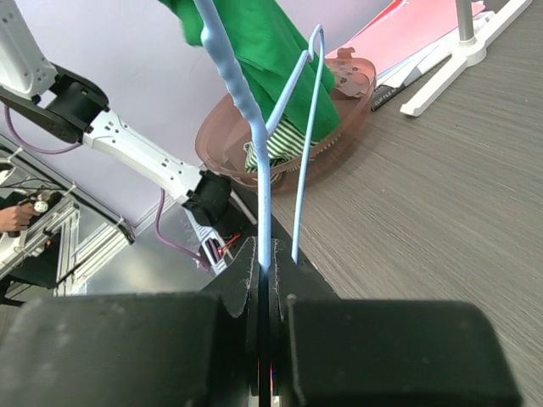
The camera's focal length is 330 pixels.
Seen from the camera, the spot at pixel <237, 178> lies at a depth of 66.0 cm.
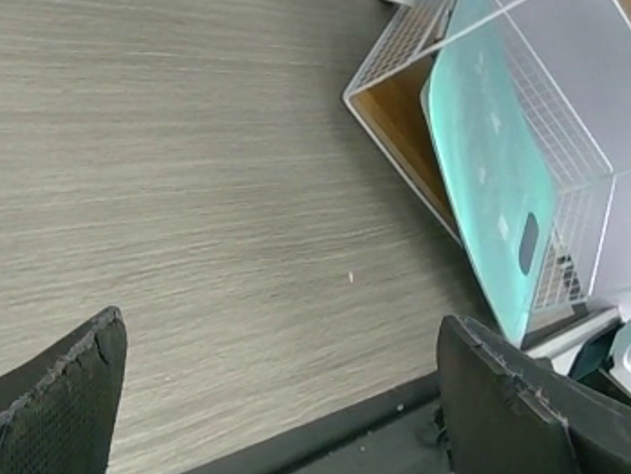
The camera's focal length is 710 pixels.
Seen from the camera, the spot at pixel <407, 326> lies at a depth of 62.0 cm.
